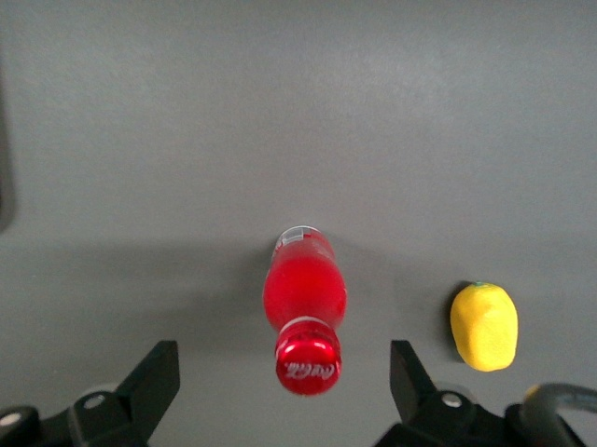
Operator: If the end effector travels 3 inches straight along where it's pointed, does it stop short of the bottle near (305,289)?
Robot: no
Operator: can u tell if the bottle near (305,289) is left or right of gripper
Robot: right
